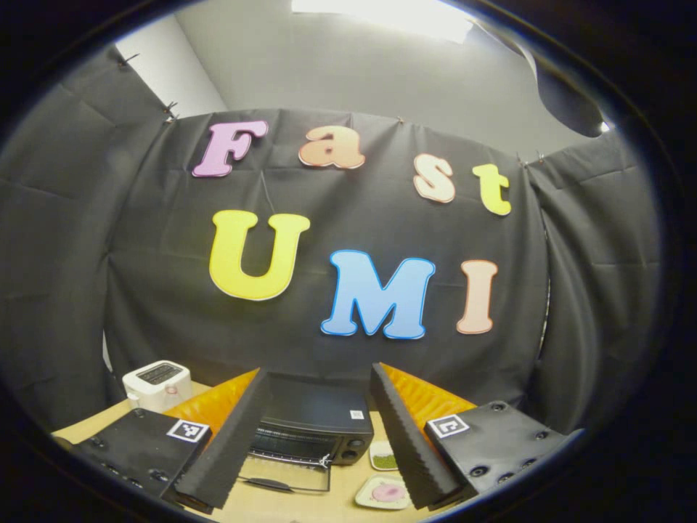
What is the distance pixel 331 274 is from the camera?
2.530ft

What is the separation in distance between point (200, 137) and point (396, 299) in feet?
3.785

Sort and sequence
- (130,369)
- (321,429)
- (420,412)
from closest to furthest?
1. (420,412)
2. (321,429)
3. (130,369)

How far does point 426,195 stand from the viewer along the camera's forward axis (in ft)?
2.719

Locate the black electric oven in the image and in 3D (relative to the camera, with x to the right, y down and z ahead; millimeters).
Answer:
(313, 425), at (-58, 400, 378)

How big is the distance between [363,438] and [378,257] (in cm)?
62.3

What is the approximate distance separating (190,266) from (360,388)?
79.4cm

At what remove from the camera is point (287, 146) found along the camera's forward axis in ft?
2.632

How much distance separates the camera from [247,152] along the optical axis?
31.07 inches

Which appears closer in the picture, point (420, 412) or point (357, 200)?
point (420, 412)

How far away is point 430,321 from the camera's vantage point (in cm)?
77.5

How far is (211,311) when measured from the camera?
686 mm

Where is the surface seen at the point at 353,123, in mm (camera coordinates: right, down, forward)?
(49, -671, 840)

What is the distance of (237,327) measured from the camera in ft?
2.274

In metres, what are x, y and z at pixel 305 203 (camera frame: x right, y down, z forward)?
(-0.149, -0.237, 0.789)

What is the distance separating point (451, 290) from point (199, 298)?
917 millimetres

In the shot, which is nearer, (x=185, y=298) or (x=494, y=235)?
(x=185, y=298)

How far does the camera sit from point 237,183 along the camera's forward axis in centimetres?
77.4
